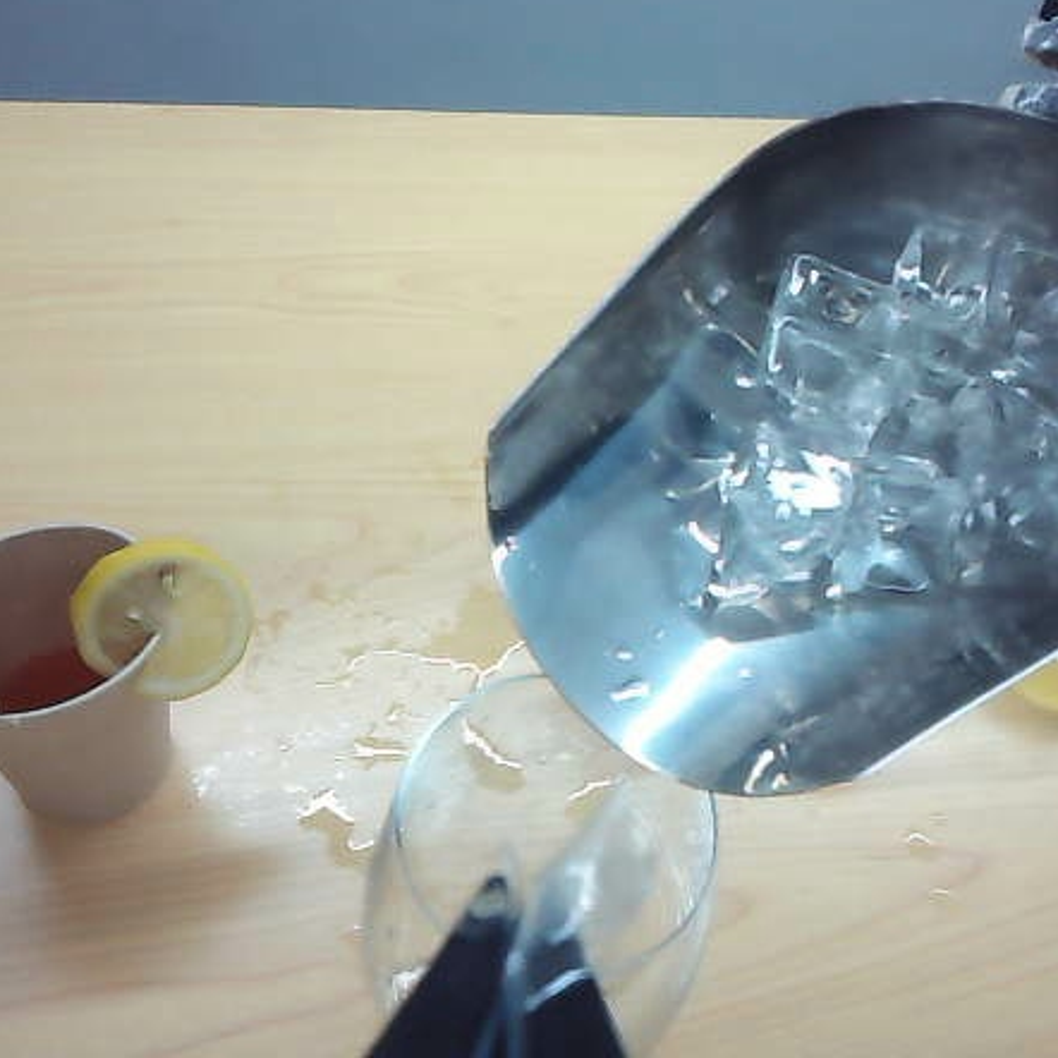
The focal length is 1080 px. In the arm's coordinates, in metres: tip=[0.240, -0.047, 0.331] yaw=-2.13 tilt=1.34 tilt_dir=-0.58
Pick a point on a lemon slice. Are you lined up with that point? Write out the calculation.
Lemon slice: at (168, 590)
Where the gripper would land, going straight down: below the image
Gap right in the image ~ -0.119 m
Gap up in the image ~ 0.186 m
Image right, in the arm's axes = (cos(yaw), sin(yaw)) = (cos(-2.13), sin(-2.13)) = (-0.531, -0.848)
Image up, in the arm's axes = (-sin(yaw), cos(yaw)) = (0.848, -0.531)
Move = gap right * image right + gap up * image up = -0.119 * (-0.531, -0.848) + 0.186 * (0.848, -0.531) = (0.221, 0.002) m
New position = tip + move = (0.240, -0.047) + (0.221, 0.002) = (0.461, -0.045) m
Length of the move = sqrt(0.221**2 + 0.002**2) = 0.221 m
Lined up (within 0.02 m)? 0.221 >= 0.02, so no
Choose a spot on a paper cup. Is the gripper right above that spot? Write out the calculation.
Paper cup: at (84, 757)
Where the gripper would land, going straight down: below the image
Gap right in the image ~ -0.143 m
Gap up in the image ~ 0.153 m
Image right, in the arm's axes = (cos(yaw), sin(yaw)) = (cos(-2.13), sin(-2.13)) = (-0.531, -0.848)
Image up, in the arm's axes = (-sin(yaw), cos(yaw)) = (0.848, -0.531)
Move = gap right * image right + gap up * image up = -0.143 * (-0.531, -0.848) + 0.153 * (0.848, -0.531) = (0.206, 0.040) m
New position = tip + move = (0.240, -0.047) + (0.206, 0.040) = (0.446, -0.007) m
Length of the move = sqrt(0.206**2 + 0.040**2) = 0.210 m
Lined up (within 0.02 m)? 0.210 >= 0.02, so no
